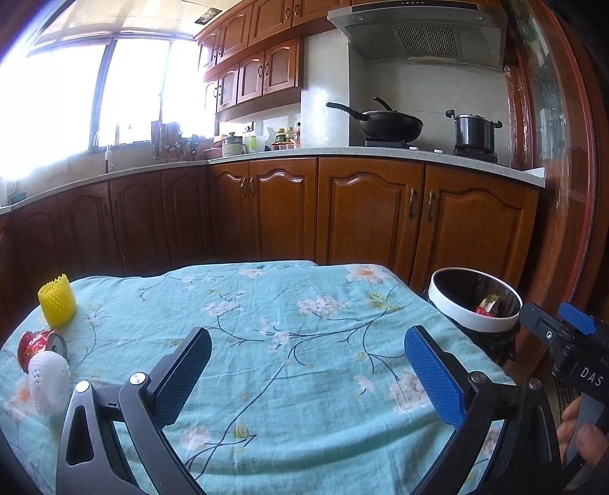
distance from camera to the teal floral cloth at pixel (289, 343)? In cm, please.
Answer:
28.6 cm.
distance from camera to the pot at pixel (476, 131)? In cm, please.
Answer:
70.7 cm.
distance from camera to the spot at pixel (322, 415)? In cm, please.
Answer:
18.7 cm.
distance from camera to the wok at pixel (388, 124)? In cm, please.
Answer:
89.7 cm.
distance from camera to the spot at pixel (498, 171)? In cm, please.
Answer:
55.6 cm.
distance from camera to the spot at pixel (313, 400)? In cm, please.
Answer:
20.4 cm.
